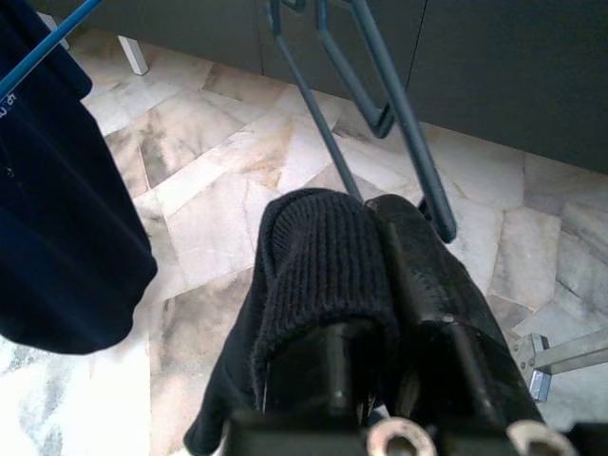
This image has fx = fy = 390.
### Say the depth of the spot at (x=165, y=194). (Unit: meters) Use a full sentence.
In this image, the depth of the spot at (x=165, y=194) is roughly 1.039 meters.

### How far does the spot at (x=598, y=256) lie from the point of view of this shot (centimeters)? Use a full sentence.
The distance between the lens and the spot at (x=598, y=256) is 87.0 centimeters.

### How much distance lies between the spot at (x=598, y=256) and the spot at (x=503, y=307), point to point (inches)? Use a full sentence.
The 3D distance between the spot at (x=598, y=256) and the spot at (x=503, y=307) comes to 10.6 inches.

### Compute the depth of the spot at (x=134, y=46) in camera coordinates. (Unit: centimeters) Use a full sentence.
The spot at (x=134, y=46) lies at roughly 127.4 centimeters from the camera.

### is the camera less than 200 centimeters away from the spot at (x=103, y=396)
Yes.

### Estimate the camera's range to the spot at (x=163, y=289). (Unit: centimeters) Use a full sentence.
In camera coordinates, the spot at (x=163, y=289) has a depth of 88.1 centimeters.

